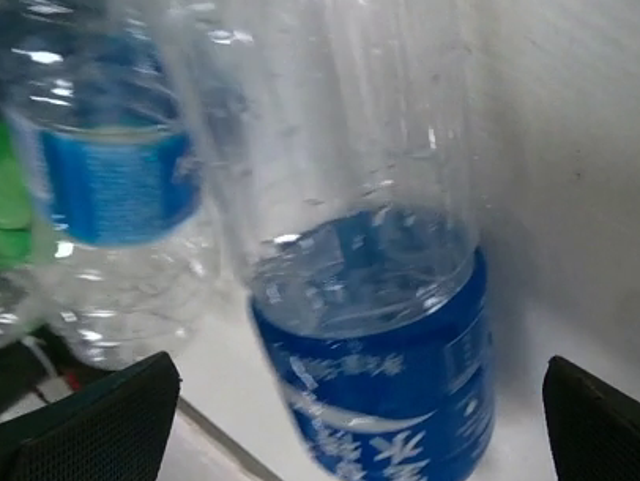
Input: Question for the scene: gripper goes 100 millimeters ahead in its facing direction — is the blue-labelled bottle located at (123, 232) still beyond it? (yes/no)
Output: No
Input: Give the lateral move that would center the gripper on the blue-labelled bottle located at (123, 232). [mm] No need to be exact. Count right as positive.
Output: -78
